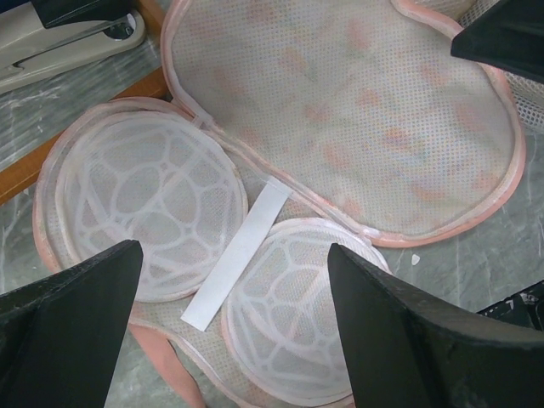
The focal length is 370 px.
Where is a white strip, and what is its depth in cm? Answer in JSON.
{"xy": [233, 261], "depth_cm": 30.6}
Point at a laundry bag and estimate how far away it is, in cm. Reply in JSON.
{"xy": [328, 110], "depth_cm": 32.6}
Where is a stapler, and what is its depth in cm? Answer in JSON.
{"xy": [48, 36], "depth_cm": 26.3}
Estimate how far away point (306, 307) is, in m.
0.325
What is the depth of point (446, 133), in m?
0.300
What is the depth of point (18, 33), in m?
0.251
